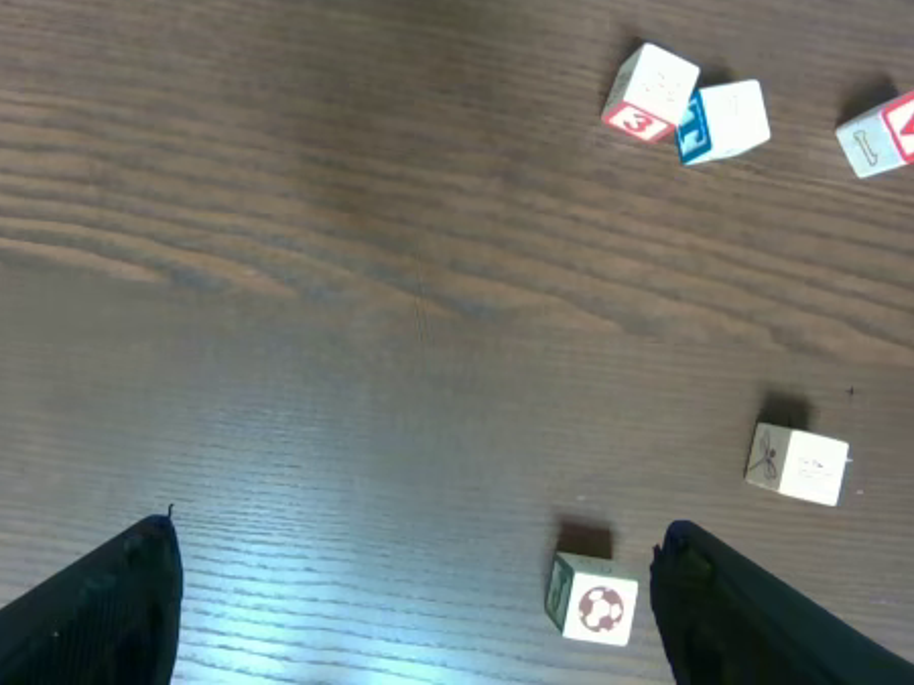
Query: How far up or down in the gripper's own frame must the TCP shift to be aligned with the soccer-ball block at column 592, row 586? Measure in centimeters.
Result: down 16.0 cm
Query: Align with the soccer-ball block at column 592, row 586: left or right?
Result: right
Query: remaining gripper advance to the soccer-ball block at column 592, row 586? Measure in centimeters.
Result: around 13.8 cm
